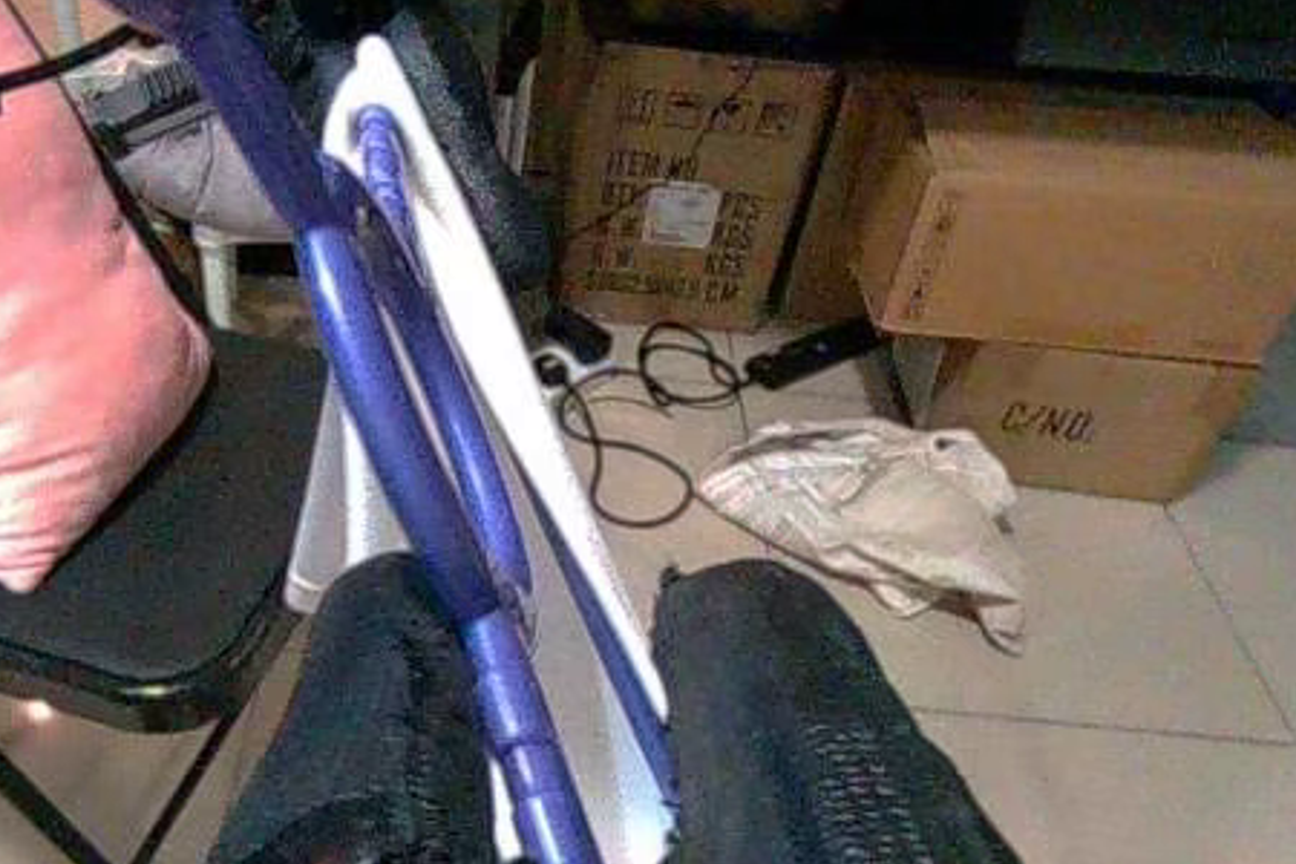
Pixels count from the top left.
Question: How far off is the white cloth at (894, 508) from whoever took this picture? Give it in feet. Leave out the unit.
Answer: 4.1

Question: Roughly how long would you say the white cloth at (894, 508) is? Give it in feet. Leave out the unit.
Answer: 1.1

